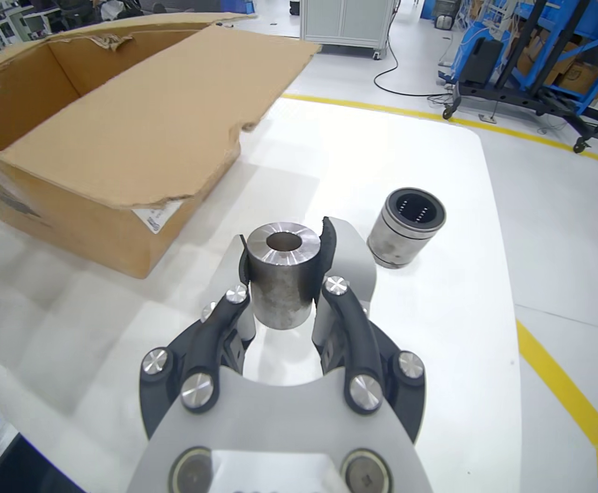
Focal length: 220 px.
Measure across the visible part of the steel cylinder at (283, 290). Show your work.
Real size ≈ 5.9 cm
Edge pixels: (283, 222), (283, 329)
Size in the image = 329 - 222 = 107 px
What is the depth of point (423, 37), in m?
2.880
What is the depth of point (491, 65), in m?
1.437
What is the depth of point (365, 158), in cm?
33.4
